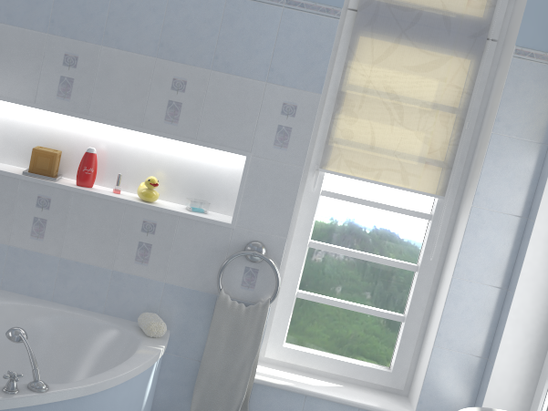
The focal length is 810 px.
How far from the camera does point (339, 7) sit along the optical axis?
356 cm

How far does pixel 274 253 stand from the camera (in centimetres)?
371

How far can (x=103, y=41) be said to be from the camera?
359cm

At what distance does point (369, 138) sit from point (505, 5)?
844mm

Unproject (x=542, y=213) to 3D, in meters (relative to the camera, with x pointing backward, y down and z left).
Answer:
(-3.57, 0.04, -1.15)

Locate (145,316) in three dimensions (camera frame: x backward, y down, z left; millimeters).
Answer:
(-3646, 506, 585)

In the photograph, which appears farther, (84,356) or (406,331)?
(406,331)

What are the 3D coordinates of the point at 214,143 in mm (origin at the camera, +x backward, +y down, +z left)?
(-3643, -280, 269)

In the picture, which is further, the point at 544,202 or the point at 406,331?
the point at 406,331

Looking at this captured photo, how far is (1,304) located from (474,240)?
7.08 ft

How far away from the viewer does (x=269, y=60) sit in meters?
3.59

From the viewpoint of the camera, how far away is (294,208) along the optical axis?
3.68 m

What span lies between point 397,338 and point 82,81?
193 cm

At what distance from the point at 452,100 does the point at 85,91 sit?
5.51ft

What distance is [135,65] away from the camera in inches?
142

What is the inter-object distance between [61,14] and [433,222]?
1968 mm

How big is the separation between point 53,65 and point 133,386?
148 cm

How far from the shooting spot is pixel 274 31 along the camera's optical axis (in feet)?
11.7

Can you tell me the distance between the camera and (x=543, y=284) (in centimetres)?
361

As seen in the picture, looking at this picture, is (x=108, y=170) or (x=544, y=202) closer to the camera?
(x=544, y=202)

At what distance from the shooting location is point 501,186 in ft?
12.0
